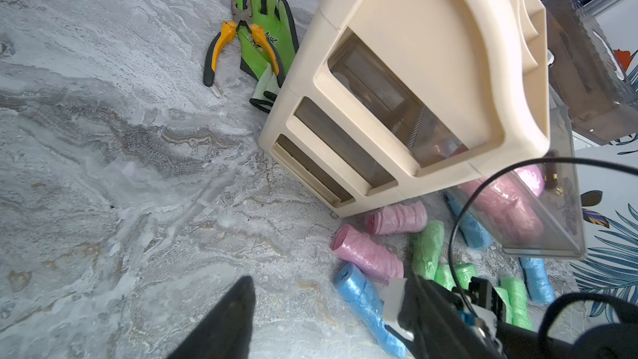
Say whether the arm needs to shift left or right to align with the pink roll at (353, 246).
Right.

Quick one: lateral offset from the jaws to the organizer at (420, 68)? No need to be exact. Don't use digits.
Right two inches.

